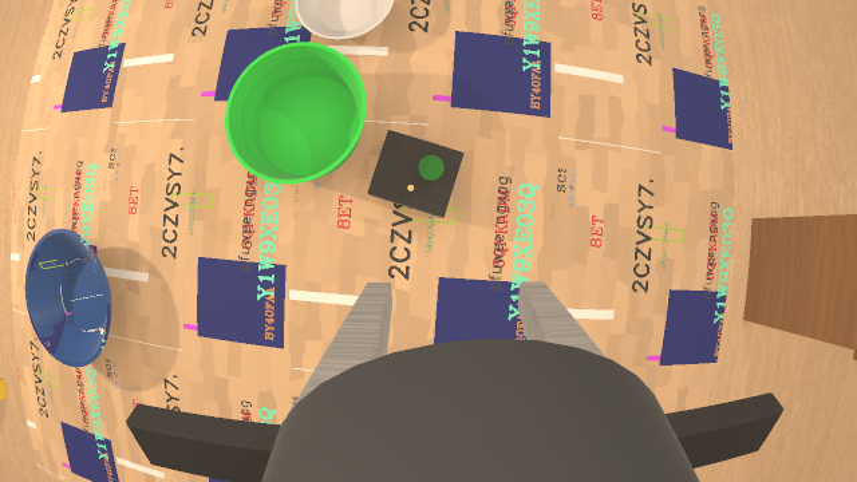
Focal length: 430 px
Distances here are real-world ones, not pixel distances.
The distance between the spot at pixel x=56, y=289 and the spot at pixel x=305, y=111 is 0.373 meters.
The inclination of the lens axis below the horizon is 89 deg.
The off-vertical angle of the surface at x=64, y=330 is 41 deg.
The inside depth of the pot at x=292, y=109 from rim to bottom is 0.050 meters.
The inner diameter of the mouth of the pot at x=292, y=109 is 0.118 meters.
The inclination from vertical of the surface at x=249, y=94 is 11 deg.
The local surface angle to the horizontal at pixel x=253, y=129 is 76 deg.
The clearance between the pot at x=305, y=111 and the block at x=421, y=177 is 0.021 meters.
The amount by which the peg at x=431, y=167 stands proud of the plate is 0.006 meters.
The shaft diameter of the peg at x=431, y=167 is 0.022 meters.
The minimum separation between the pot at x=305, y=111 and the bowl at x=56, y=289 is 0.193 meters.
